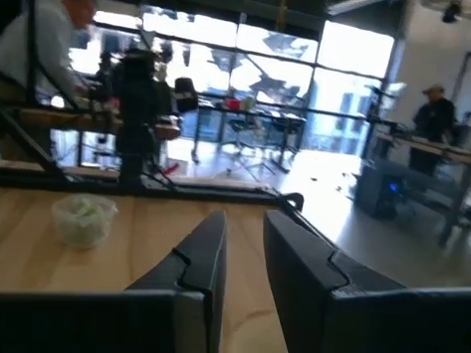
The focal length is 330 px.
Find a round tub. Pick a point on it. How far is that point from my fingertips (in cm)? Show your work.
Where the fingertips would meet: pixel (252, 227), depth ~ 10.9 cm
Round tub: pixel (84, 218), depth ~ 48.0 cm
Forward = object depth - fingertip depth = 48.0 - 10.9 = 37.1 cm
Right of the fingertips ~ -21.4 cm
Down from the fingertips ~ 5.0 cm
Total distance = sqrt(forward**2 + right**2 + down**2) = sqrt(37.1**2 + (-21.4)**2 + 5.0**2) = 43.1 cm
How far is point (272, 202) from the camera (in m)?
0.811
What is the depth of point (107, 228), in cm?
50.9
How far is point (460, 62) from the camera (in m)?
3.962
